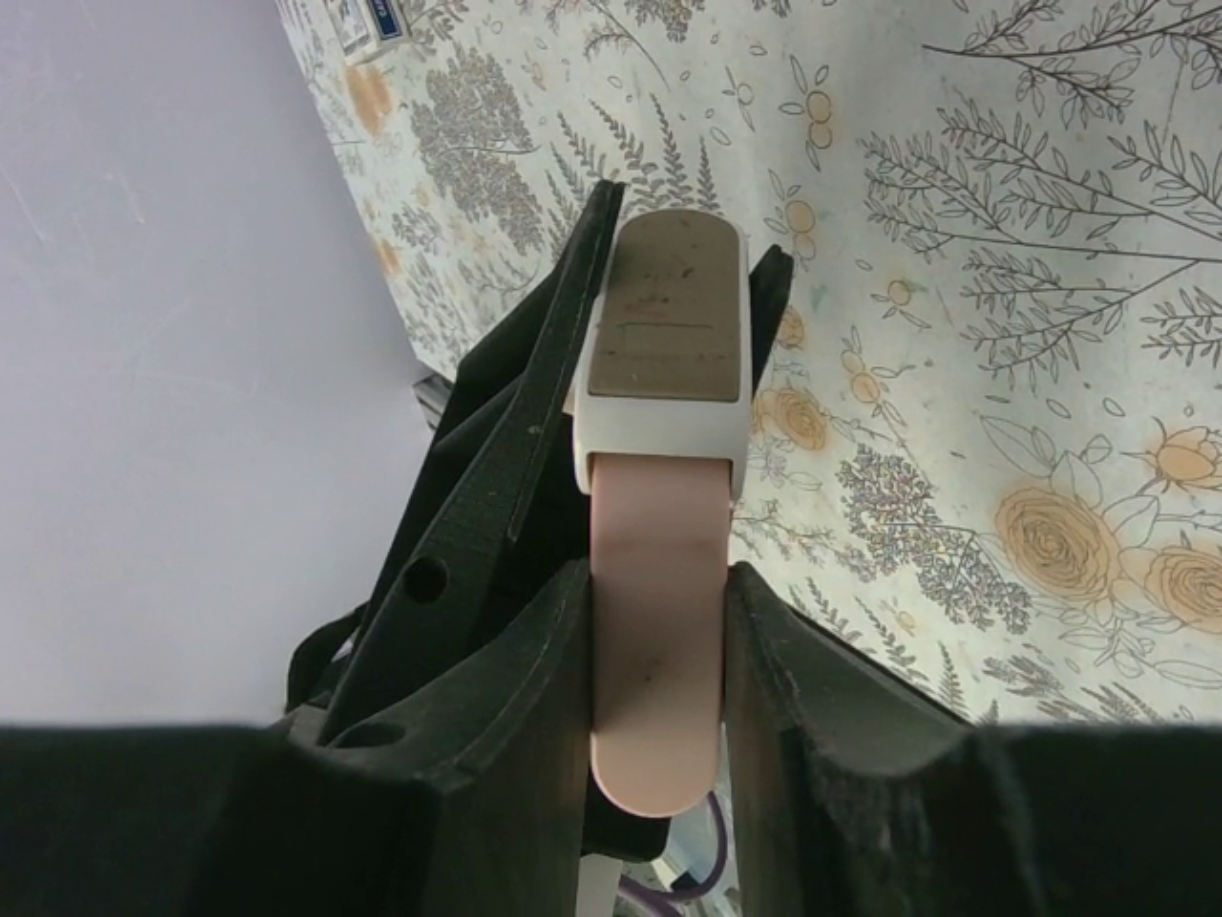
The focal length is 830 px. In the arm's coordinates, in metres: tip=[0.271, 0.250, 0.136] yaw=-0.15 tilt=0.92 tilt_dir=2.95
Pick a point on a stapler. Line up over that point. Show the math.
Stapler: at (667, 327)
Where the gripper would land: (1081, 299)
Error right in the picture ≈ -0.020 m
Error up in the picture ≈ 0.033 m, ignoring height (the point only appears below the landing spot because of the viewpoint)
Picture right, in the arm's axes = (cos(yaw), sin(yaw)) = (cos(-0.15), sin(-0.15)) = (0.989, -0.149)
Picture up, in the arm's axes = (-sin(yaw), cos(yaw)) = (0.149, 0.989)
Move = error right × picture right + error up × picture up = -0.020 × (0.989, -0.149) + 0.033 × (0.149, 0.989) = (-0.015, 0.036) m
Target = tip + move = (0.271, 0.250) + (-0.015, 0.036) = (0.256, 0.286) m
Distance to move = √((-0.015)² + 0.036²) = 0.039 m
Lined up to begin with (within 0.02 m)? 0.039 ≥ 0.02, so no
